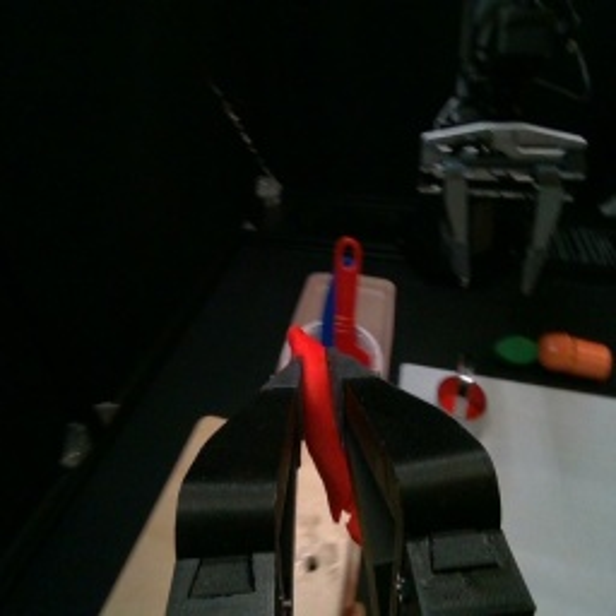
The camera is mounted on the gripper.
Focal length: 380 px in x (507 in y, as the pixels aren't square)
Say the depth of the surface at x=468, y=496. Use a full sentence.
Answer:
The surface at x=468, y=496 lies at roughly 7.1 centimeters from the camera.
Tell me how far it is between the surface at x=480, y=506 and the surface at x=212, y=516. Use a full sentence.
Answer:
As the crow flies, the surface at x=480, y=506 to the surface at x=212, y=516 is 5.0 centimeters.
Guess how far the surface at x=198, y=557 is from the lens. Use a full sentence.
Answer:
Seen from the camera, the surface at x=198, y=557 lies at a depth of 6.9 centimeters.
